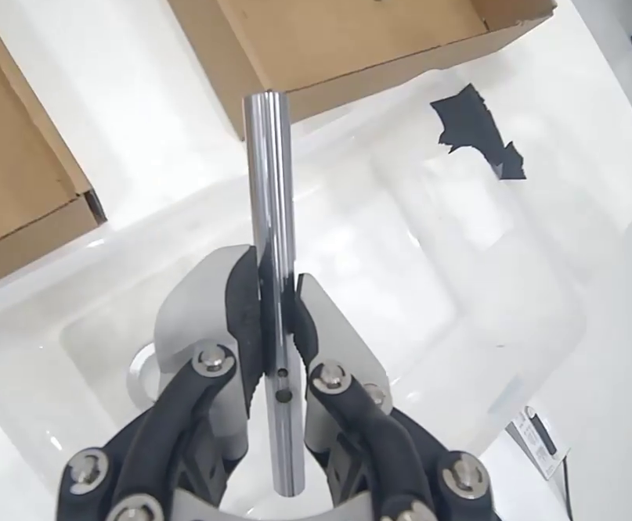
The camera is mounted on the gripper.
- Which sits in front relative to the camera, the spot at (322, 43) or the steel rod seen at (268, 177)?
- the steel rod seen at (268, 177)
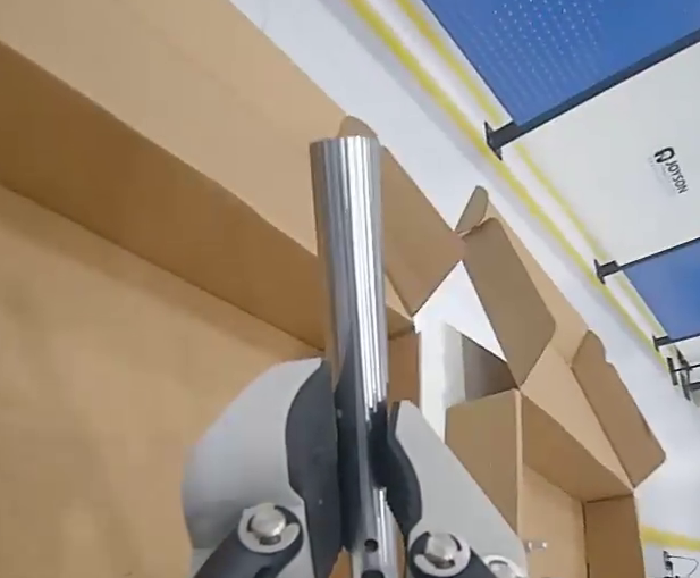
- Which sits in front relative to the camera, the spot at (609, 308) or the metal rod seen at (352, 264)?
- the metal rod seen at (352, 264)
